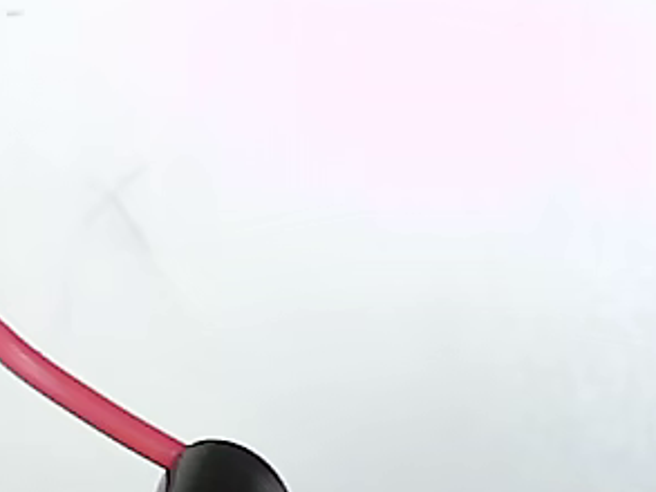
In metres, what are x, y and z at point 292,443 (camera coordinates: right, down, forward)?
(-0.006, 0.031, 0.238)

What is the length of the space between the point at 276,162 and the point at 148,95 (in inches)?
1.01

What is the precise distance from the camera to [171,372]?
242mm

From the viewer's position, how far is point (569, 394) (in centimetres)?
24.1

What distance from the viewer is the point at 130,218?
25.2 centimetres

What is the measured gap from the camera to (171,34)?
0.27 metres

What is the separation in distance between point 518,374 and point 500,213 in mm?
28

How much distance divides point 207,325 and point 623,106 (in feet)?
0.26

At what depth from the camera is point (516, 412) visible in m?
0.24

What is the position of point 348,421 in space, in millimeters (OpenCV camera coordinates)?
(3, 27, 240)

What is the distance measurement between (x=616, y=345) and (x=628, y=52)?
5.4 cm

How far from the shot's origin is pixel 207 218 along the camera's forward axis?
25.2 centimetres

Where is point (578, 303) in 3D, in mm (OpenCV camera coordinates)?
(40, 9, 247)

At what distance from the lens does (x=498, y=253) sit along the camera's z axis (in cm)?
25.0

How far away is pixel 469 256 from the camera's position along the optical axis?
250 millimetres

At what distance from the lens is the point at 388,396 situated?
0.24m

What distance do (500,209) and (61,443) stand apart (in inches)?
3.19

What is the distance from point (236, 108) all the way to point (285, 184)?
0.65 inches
